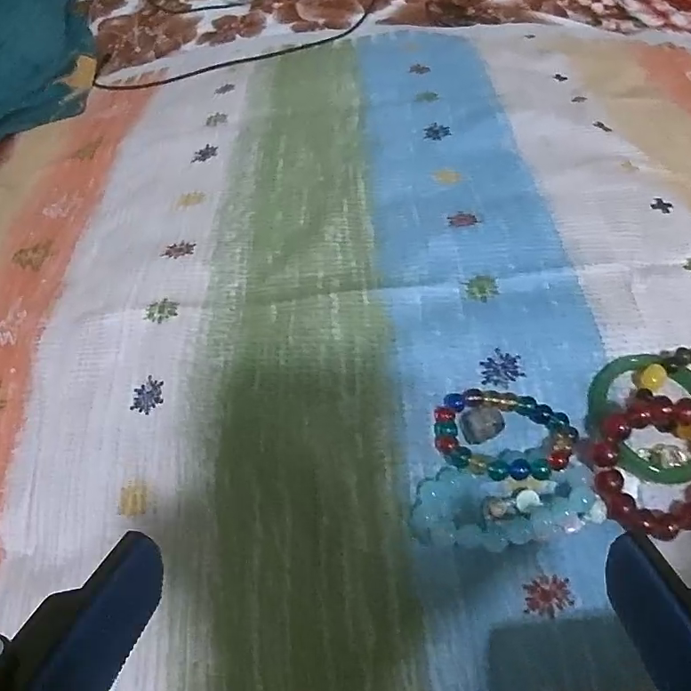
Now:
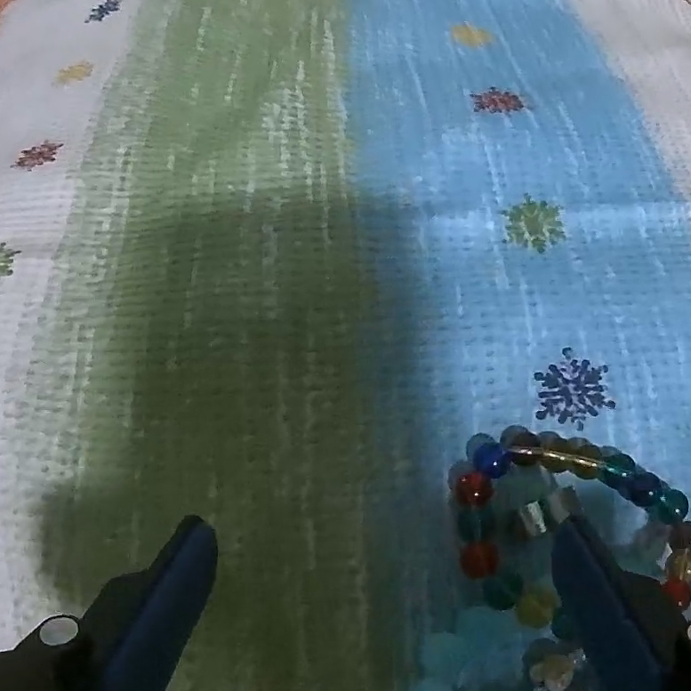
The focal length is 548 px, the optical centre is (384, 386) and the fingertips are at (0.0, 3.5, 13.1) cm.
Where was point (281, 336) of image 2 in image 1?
[342, 348]
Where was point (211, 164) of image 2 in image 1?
[295, 261]
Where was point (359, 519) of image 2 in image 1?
[385, 432]
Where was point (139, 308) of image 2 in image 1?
[260, 334]
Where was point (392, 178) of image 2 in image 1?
[400, 267]
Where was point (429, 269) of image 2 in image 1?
[421, 313]
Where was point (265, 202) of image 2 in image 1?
[329, 282]
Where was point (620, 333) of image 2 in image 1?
[528, 339]
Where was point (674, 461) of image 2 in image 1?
[562, 402]
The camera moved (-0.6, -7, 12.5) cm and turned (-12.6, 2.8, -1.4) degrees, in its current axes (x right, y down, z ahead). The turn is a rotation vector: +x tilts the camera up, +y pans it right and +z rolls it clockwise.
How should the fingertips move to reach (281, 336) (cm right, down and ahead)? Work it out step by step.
In image 1: (342, 348)
Lens distortion: small
With the camera's turn undone = (342, 348) rotated by (12.6, -2.8, 1.4) degrees = (315, 221)
Shift in y = 221 - 336 = -115 px
Pixels from centre = 221 - 386 = -165 px
Depth = (focal length * move down - pixels from centre * move ahead) / shift = (548 * (-7) - (-165) * 12.5) / (-115) = (-3836 - (-2062.5)) / (-115) = -1773.5 / (-115) = 15.4 cm
Right of the camera = (x - centre x) * depth / focal length = (281 - 384) * 15.4 / 548 = -2.9 cm
Down from the camera = (y - centre y) * depth / focal length = (336 - 386) * 15.4 / 548 = -1.4 cm
Offset = (right, down, depth) - fingertips = (-2.9, -1.4, 15.4) - (0.0, 3.5, 13.1) = (-2.9, -4.9, 2.3) cm
If I closed now, would that point be between the fingertips? no
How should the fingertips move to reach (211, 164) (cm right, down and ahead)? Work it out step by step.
In image 1: (295, 261)
Lens distortion: too large to triangulate
Estimated depth ≈ 17.6 cm
Right of the camera ≈ -6.2 cm
Down from the camera ≈ -7.8 cm
Offset = (right, down, depth) - fingertips = (-6.2, -7.8, 17.6) - (0.0, 3.5, 13.1) = (-6.2, -11.3, 4.5) cm
If I closed now, would that point be between the fingertips? no
